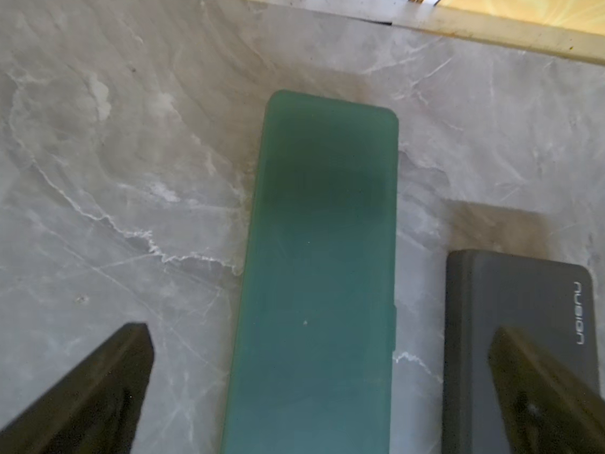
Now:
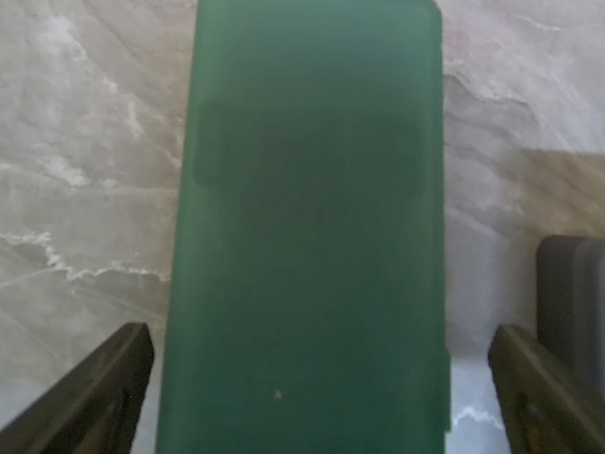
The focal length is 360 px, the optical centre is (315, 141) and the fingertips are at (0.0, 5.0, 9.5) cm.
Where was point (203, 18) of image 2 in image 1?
[269, 110]
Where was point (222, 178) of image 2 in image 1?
[277, 202]
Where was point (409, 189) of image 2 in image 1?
[378, 214]
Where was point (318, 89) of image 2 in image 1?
[332, 156]
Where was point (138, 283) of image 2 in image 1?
[208, 266]
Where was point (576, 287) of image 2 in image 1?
[463, 275]
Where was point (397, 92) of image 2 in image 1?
[373, 161]
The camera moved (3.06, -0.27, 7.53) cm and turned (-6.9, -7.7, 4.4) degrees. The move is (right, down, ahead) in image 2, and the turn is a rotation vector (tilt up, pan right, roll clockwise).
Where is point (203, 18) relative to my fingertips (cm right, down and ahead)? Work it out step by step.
Same point in image 1: (269, 110)
Lens distortion: small
Corrected for the turn = (269, 110) rotated by (6.9, 7.7, -4.4) degrees = (313, 68)
Shift in x = 313 - 203 = 110 px
Pixels from centre = 313 - 315 = -2 px
Depth = (focal length · move right - pixels from centre · move ahead) / shift = (360 · 3.06 - (-2) · 7.53) / 110 = (1101.6 - (-15.06)) / 110 = 1116.66 / 110 = 10.2 cm
Right of the camera ≈ -3.2 cm
Down from the camera ≈ -3.3 cm
From the fingertips = (right, down, depth) - fingertips = (-3.2, -3.3, 10.2) - (0.0, 5.0, 9.5) = (-3.2, -8.3, 0.7) cm
Is that point where the fingertips would close? no
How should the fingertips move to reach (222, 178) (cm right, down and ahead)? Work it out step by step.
Same point in image 1: (277, 202)
Lens distortion: small
Corrected for the turn = (277, 202) rotated by (6.9, 7.7, -4.4) degrees = (329, 159)
Shift in x = 329 - 222 = 107 px
Pixels from centre = 329 - 315 = 14 px
Depth = (focal length · move right - pixels from centre · move ahead) / shift = (360 · 3.06 - 14 · 7.53) / 107 = (1101.6 - 105.42) / 107 = 996.18 / 107 = 9.3 cm
Right of the camera = (x - centre x) · depth / focal length = (222 - 315) · 9.3 / 360 = -2.4 cm
Down from the camera = (y - centre y) · depth / focal length = (178 - 141) · 9.3 / 360 = 1.0 cm
From the fingertips = (right, down, depth) - fingertips = (-2.4, 1.0, 9.3) - (0.0, 5.0, 9.5) = (-2.4, -4.0, -0.2) cm
Is that point where the fingertips would close? no
